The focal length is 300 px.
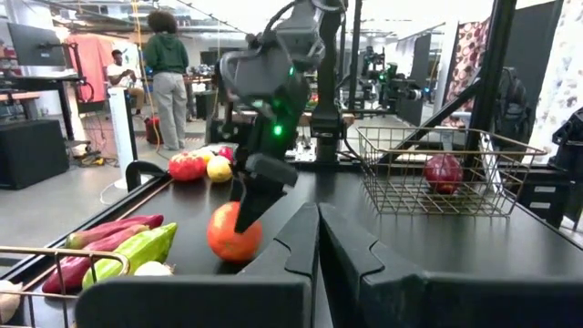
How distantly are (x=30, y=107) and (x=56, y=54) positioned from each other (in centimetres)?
72.3

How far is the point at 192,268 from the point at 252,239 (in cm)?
8.8

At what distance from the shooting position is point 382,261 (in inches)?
2.51

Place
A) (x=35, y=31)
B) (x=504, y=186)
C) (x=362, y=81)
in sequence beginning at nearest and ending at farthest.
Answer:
(x=504, y=186) < (x=362, y=81) < (x=35, y=31)

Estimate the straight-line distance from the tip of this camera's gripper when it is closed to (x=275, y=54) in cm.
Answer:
24.5

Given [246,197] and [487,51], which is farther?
[487,51]

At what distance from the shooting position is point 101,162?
3.56 metres

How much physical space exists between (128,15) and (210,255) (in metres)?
5.61

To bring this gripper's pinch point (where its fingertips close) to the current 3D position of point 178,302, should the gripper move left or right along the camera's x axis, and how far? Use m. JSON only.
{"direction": "left", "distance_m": 0.024}

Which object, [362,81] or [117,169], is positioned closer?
[362,81]

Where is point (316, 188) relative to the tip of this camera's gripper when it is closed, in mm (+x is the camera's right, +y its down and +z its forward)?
(40, 27, 538)

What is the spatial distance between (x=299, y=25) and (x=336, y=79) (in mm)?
281

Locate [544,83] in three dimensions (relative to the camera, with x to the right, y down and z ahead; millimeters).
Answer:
(2517, -839, 2931)

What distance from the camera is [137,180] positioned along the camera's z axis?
67.4 centimetres

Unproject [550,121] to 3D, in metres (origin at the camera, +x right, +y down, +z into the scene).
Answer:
(2.482, -0.437, 2.818)

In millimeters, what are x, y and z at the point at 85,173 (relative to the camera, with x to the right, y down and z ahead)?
(-2342, 75, 3284)

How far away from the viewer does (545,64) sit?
283.2cm

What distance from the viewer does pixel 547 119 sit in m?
2.87

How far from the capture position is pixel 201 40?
16.654 feet

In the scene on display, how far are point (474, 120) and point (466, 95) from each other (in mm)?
68

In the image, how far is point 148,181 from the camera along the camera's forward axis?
624mm

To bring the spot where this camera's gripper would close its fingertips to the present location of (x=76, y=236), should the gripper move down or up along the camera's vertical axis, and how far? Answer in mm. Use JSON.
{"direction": "down", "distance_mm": 70}

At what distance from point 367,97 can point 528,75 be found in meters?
2.04

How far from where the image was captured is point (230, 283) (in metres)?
0.04

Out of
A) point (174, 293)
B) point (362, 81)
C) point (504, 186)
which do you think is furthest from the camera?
point (362, 81)

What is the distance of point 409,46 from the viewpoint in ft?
14.10

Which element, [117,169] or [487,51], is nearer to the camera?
[487,51]
